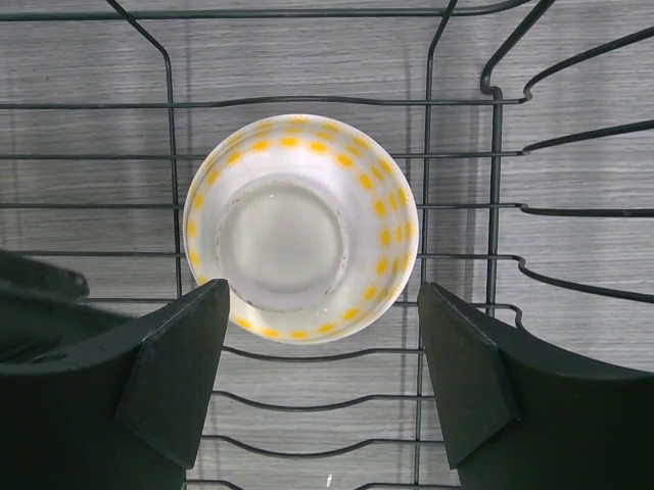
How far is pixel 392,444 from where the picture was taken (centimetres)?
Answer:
In camera coordinates, pixel 392,444 has a depth of 24.4 cm.
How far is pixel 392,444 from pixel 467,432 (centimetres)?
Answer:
distance from pixel 392,444 to pixel 467,432 is roughly 16.5 cm
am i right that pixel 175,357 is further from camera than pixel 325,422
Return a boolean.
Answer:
False
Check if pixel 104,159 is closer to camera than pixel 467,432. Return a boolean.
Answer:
False
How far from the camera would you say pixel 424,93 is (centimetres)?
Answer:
From the lens, pixel 424,93 is about 22.3 cm away.
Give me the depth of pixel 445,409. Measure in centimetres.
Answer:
In this image, the depth of pixel 445,409 is roughly 11.7 cm.
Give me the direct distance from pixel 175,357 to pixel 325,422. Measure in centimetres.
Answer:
A straight line from pixel 175,357 to pixel 325,422 would be 17.0 cm long.
